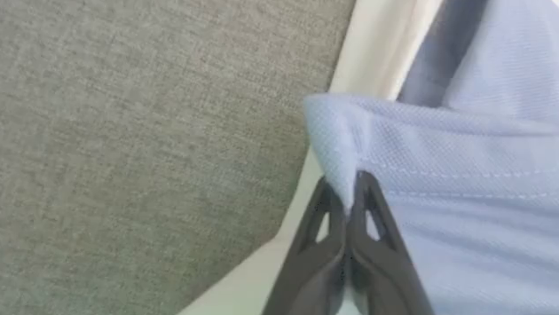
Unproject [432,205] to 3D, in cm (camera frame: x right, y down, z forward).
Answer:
(4.3, 1.3, 11.8)

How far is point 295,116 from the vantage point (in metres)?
0.144

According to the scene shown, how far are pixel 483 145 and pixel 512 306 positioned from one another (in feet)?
0.181

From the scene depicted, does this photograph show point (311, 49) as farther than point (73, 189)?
Yes

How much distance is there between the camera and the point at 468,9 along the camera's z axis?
144 millimetres

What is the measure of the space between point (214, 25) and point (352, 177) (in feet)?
0.237

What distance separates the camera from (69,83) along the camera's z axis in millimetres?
127

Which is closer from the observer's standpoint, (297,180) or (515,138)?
(515,138)

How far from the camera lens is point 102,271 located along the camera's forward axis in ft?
0.412

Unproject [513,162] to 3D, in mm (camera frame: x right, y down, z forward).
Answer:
(68, 1, 119)

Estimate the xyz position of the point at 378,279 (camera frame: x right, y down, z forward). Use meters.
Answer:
(0.017, 0.021, 0.074)

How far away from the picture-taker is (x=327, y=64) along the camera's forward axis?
150 mm

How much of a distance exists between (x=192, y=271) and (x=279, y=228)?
29 mm

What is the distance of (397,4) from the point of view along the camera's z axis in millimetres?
140

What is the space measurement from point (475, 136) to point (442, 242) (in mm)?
33

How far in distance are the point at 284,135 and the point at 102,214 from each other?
58mm

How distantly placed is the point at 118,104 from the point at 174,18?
0.032m

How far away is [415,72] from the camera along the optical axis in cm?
14.5

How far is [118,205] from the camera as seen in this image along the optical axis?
12.7 centimetres

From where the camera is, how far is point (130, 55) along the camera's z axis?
0.434ft
